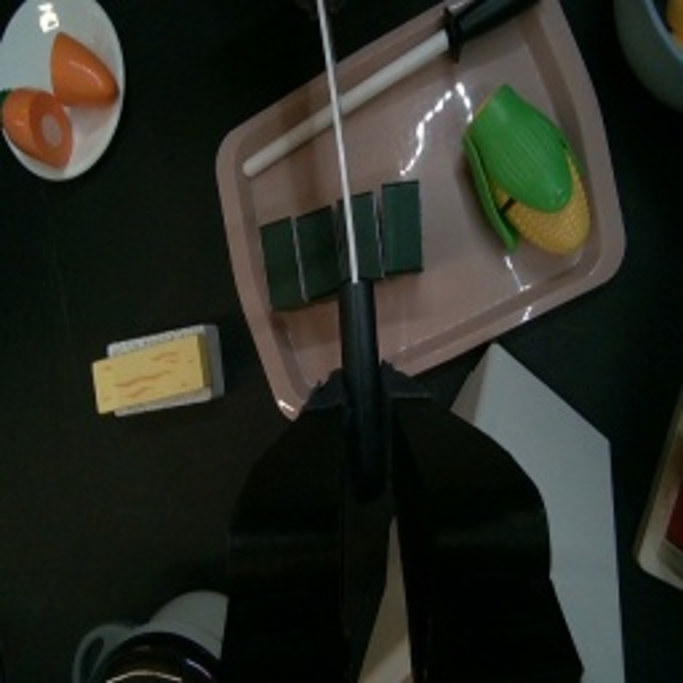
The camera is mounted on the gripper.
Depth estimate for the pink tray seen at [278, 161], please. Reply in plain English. The depth at the pink tray seen at [278, 161] is 27.3 centimetres.
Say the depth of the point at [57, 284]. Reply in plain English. Seen from the camera, the point at [57, 284] lies at a depth of 30.3 centimetres.
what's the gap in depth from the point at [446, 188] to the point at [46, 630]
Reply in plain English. Depth-wise, the point at [46, 630] exceeds the point at [446, 188] by 4.6 centimetres.
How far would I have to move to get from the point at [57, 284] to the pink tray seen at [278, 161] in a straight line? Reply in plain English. The pink tray seen at [278, 161] lies at a distance from the point at [57, 284] of about 17.9 centimetres.
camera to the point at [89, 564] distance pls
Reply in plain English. Seen from the camera, the point at [89, 564] lies at a depth of 29.9 centimetres.
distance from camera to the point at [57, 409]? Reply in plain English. The point at [57, 409] is at a depth of 30.3 centimetres.
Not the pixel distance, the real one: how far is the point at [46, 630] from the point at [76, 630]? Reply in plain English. Taking depth into account, the point at [46, 630] and the point at [76, 630] are 2.4 centimetres apart.
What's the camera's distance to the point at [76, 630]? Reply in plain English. From the lens, the point at [76, 630] is about 30.0 centimetres away.
